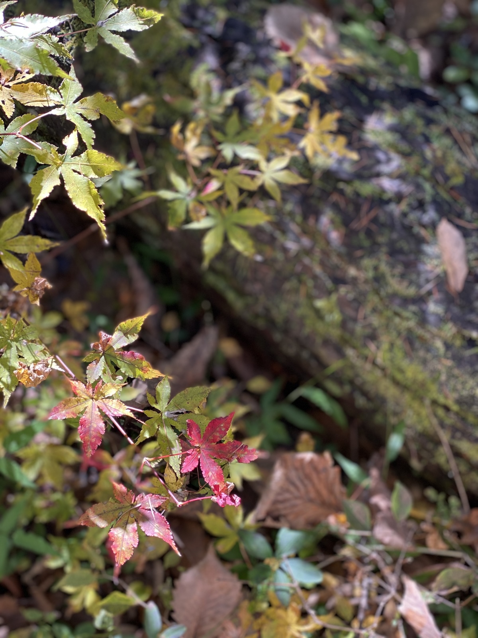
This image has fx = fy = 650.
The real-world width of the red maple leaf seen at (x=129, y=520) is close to 2 in.
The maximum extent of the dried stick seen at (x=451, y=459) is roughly 4 in.
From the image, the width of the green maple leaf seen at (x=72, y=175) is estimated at 2 in.
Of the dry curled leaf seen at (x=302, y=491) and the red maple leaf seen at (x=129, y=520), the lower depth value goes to the red maple leaf.
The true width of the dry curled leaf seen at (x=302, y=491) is 2 in.
